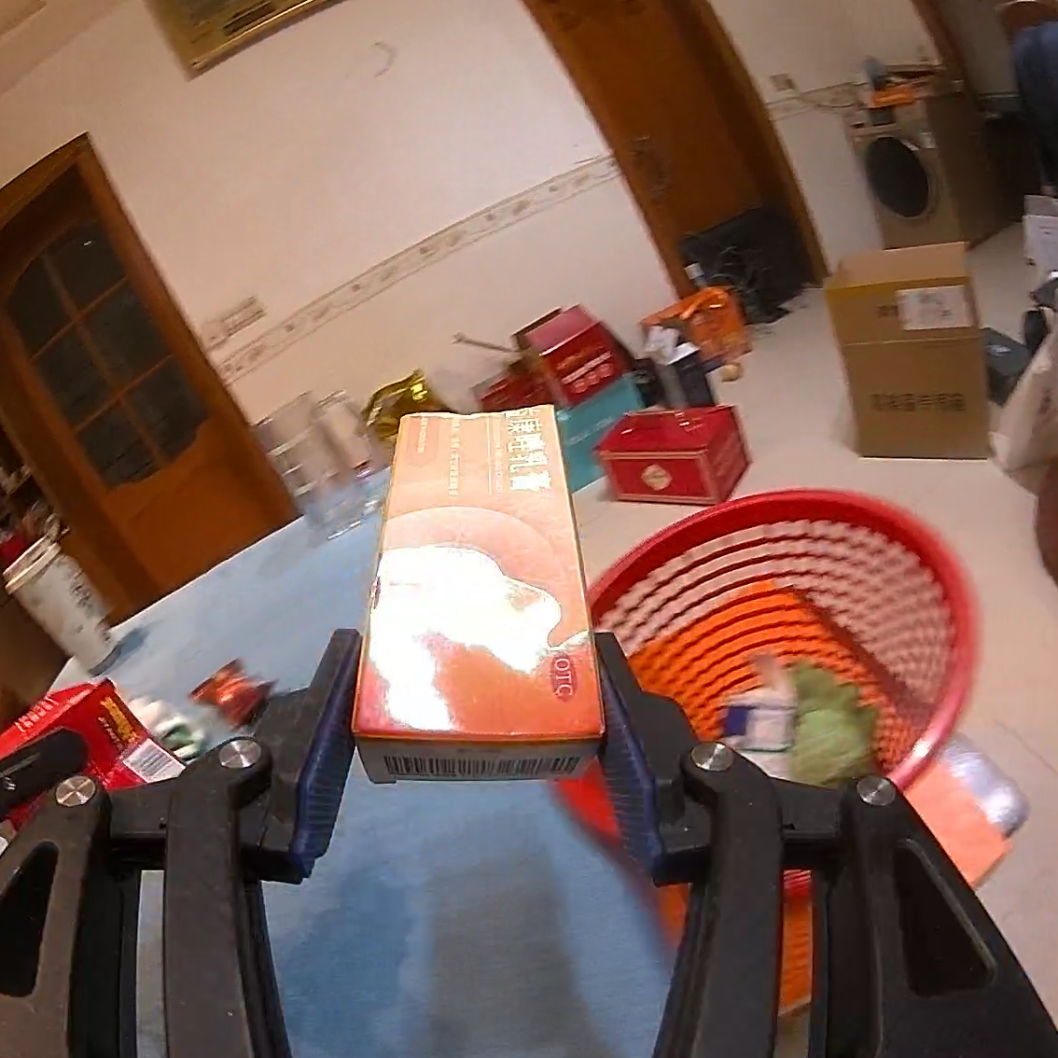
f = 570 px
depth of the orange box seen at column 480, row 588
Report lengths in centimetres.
11.7 cm or so.

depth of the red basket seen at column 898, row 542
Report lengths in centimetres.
22.3 cm or so.

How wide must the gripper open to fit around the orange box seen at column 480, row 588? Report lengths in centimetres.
Looks like 4.5 cm.

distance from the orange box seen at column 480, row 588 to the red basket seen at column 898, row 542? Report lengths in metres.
0.233 m or so.

